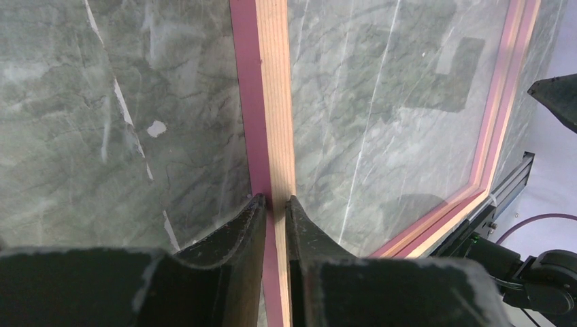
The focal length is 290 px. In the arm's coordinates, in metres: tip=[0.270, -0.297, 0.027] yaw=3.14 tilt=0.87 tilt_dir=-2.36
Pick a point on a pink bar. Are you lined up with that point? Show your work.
Pink bar: pixel (257, 136)
Spot straight below the gripper: (256, 189)
Gap right in the image ≈ -0.006 m
Gap up in the image ≈ 0.032 m
Image right, in the arm's axes = (cos(yaw), sin(yaw)) = (cos(3.14), sin(3.14)) = (-1.000, 0.002)
Image up, in the arm's axes = (-sin(yaw), cos(yaw)) = (-0.002, -1.000)
Move = gap right · image right + gap up · image up = -0.006 · (-1.000, 0.002) + 0.032 · (-0.002, -1.000) = (0.006, -0.032) m
Target = tip + move = (0.270, -0.297) + (0.006, -0.032) = (0.276, -0.329) m
Distance to move = √(0.006² + (-0.032)²) = 0.033 m
Lined up (within 0.02 m)? 0.033 ≥ 0.02, so no
